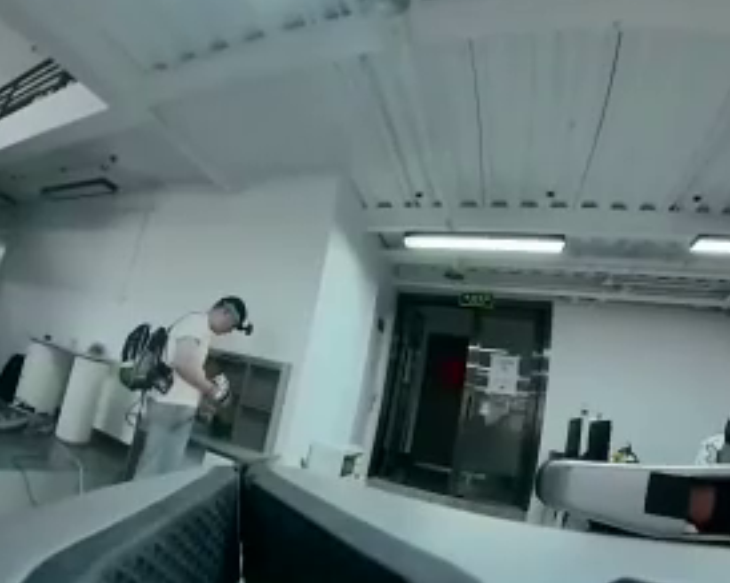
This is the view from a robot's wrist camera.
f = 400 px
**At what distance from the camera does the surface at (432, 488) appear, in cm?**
537cm

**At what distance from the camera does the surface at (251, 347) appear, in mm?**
3074mm

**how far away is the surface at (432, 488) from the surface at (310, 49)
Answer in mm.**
5356mm

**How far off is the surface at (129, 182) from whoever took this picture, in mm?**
4055mm

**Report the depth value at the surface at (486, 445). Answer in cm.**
538cm

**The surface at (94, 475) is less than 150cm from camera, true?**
no

